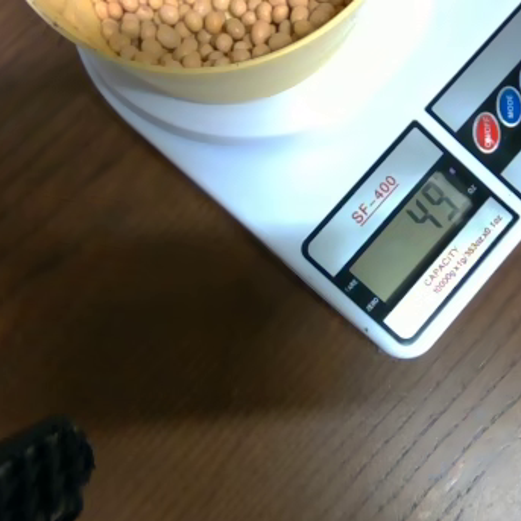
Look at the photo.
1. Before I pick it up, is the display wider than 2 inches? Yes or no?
No.
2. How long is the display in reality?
2 inches.
